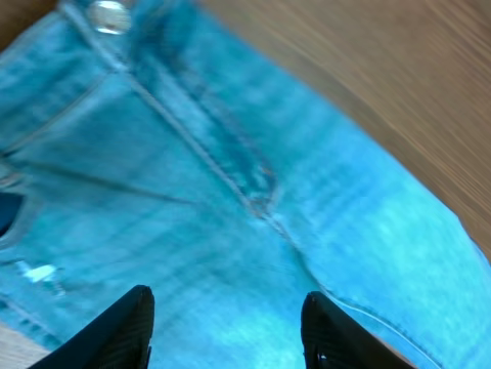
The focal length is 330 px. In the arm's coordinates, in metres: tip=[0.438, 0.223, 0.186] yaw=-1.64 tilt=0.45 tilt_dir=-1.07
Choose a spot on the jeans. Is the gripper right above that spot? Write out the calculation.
Jeans: at (132, 159)
Going straight down, the gripper lands at: (141, 182)
Offset right in the image ~ -0.006 m
Offset up in the image ~ 0.018 m
Image right, in the arm's axes = (cos(yaw), sin(yaw)) = (cos(-1.64), sin(-1.64)) = (-0.069, -0.998)
Image up, in the arm's axes = (-sin(yaw), cos(yaw)) = (0.998, -0.069)
Move = offset right * image right + offset up * image up = -0.006 * (-0.069, -0.998) + 0.018 * (0.998, -0.069) = (0.018, 0.005) m
New position = tip + move = (0.438, 0.223) + (0.018, 0.005) = (0.456, 0.228) m
Length of the move = sqrt(0.018**2 + 0.005**2) = 0.019 m
Lined up (within 0.02 m)? 0.019 < 0.02, so yes
